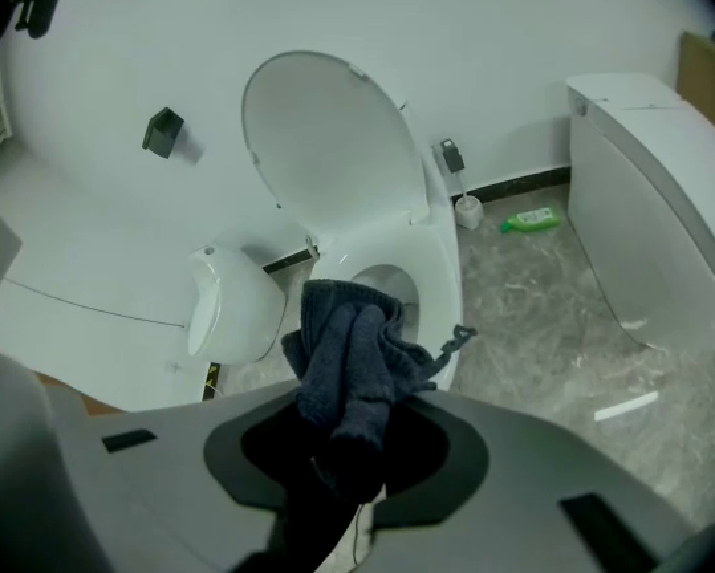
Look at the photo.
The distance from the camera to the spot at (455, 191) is 30.1 inches.
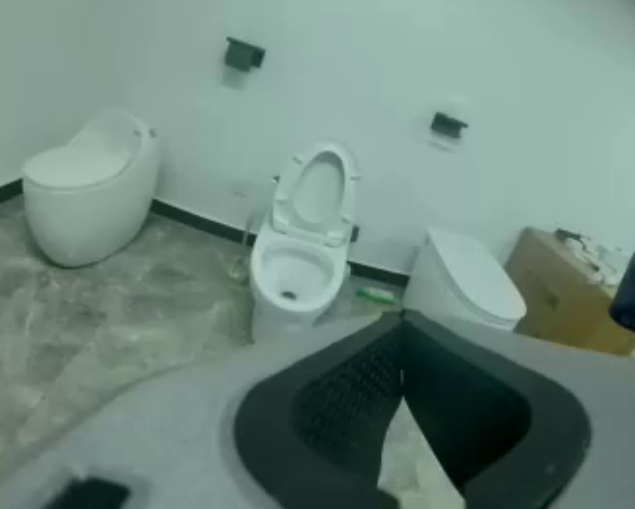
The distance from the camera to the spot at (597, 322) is 39.9 inches.
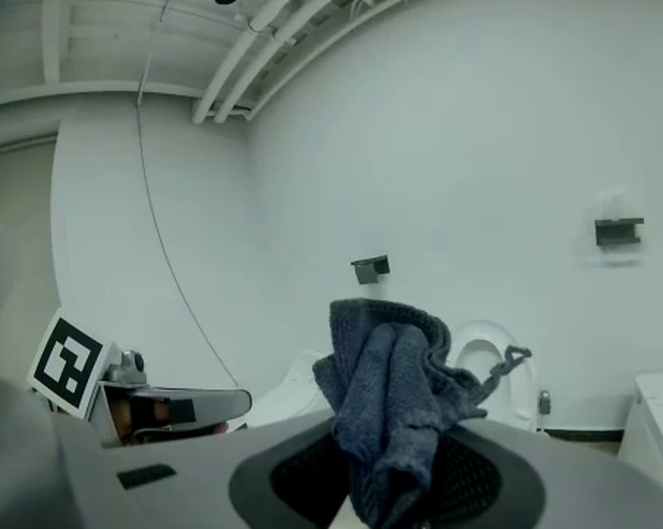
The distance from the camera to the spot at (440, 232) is 36.9 inches.
